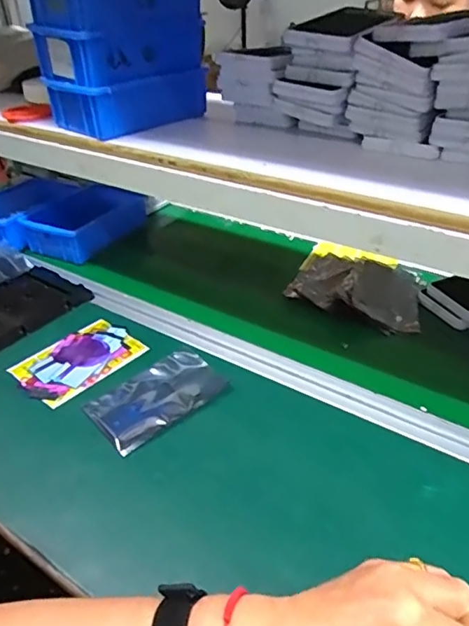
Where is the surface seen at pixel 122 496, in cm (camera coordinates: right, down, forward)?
(-10.3, 17.0, 50.1)

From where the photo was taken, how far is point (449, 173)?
0.57 m

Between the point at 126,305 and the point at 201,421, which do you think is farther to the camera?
the point at 126,305

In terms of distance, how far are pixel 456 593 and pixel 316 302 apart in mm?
489

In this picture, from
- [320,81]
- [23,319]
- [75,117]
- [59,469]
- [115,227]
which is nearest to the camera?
[59,469]

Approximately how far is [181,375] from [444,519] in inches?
12.30

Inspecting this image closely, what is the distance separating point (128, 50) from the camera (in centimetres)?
62.1

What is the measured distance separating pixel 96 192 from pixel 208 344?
399 millimetres

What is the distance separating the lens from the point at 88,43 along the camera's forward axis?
0.60 m

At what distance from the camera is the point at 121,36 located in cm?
61.0

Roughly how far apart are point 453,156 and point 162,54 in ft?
1.19

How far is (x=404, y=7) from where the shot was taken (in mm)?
1012

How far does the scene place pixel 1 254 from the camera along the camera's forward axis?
0.85 m

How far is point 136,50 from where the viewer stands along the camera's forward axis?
2.040 feet

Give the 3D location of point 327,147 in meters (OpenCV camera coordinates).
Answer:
(0.113, -0.203, 0.651)

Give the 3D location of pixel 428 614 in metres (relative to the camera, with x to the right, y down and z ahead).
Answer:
(0.100, 0.155, 0.278)

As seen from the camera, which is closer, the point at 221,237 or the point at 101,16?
the point at 101,16

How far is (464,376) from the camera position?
637 mm

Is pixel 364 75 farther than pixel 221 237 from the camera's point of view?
No

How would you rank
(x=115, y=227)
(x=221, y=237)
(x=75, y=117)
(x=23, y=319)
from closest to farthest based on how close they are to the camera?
(x=75, y=117)
(x=23, y=319)
(x=115, y=227)
(x=221, y=237)

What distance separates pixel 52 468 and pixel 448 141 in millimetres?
527

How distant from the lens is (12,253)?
911 mm

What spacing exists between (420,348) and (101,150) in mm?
466
